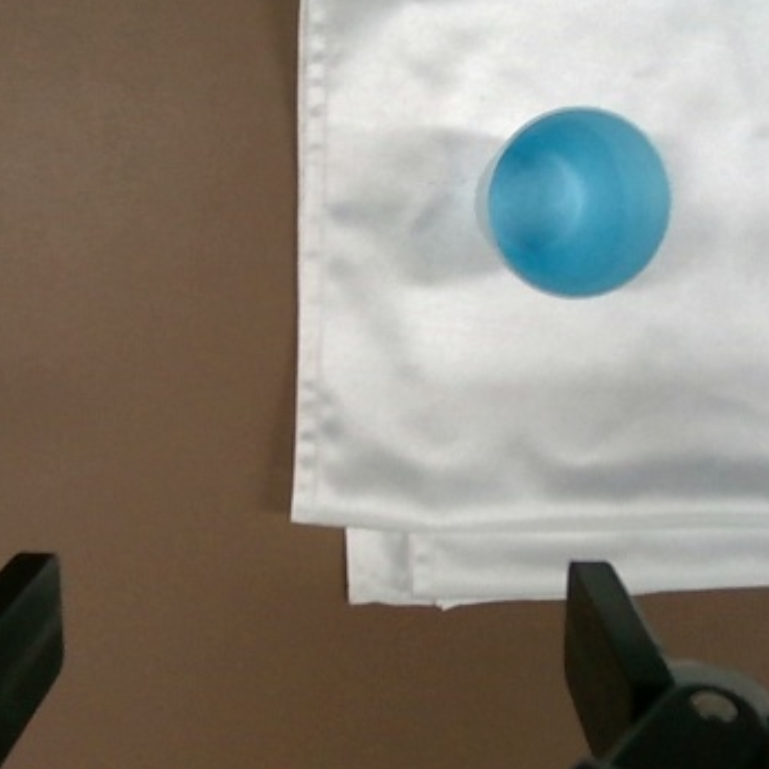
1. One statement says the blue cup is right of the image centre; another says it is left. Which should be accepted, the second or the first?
The first
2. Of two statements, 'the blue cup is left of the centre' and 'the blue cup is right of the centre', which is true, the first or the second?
The second
